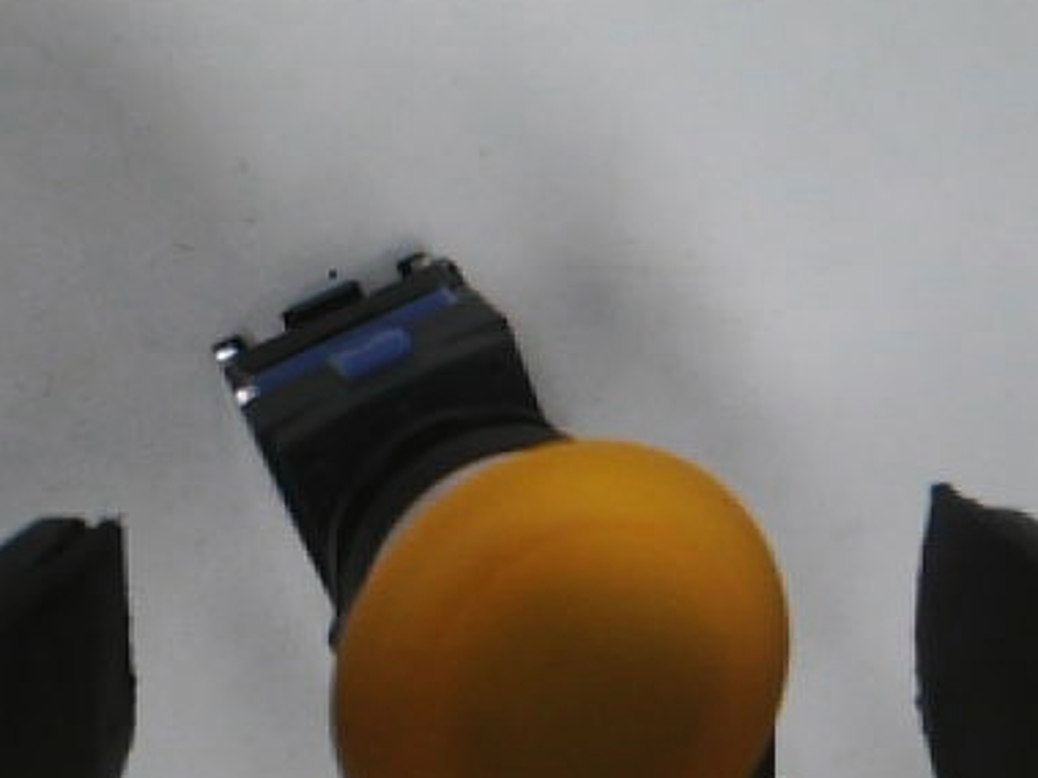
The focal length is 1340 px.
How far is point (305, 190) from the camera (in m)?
0.17
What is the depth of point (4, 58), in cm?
15.2
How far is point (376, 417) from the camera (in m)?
0.14
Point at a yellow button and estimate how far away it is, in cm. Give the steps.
Location: (568, 642)
Opposite edges: (338, 671), (784, 671)
Span in pixels = 784 - 338 = 446 px
True span ≈ 3.6 cm
Depth = focal length * true span / span in pixels = 1340 * 3.6 / 446 = 10.8 cm
